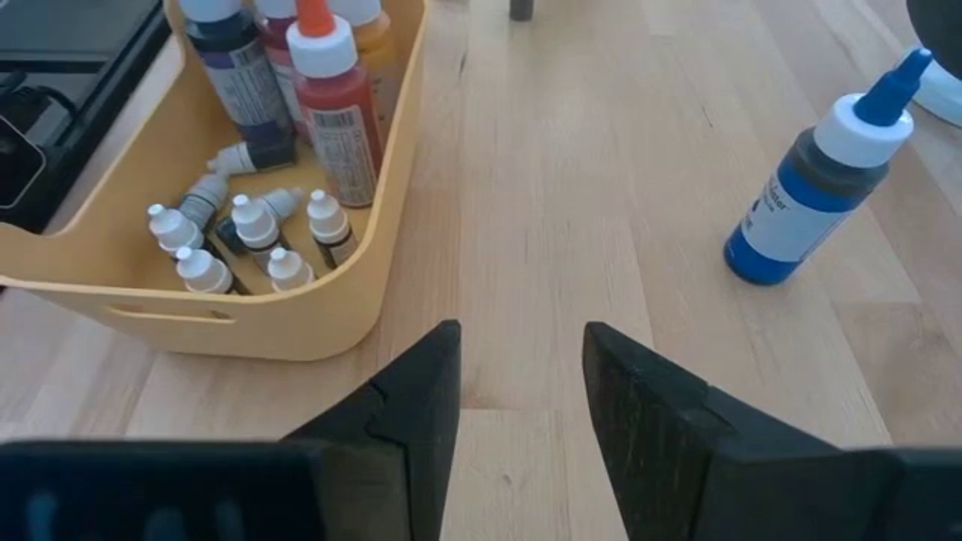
Input: Scanning the photo from its left edge to its right, does the centre come before or after the bottle near (833, 167)?
Output: before
Input: If only the right half of the picture were blacked out, would the bottle near (833, 167) be mostly blacked out too?
Output: yes
Input: Tapping the yellow bin near (95, 268) on its right edge sends it which way, toward the centre or away from the centre of the image?
Output: away from the centre
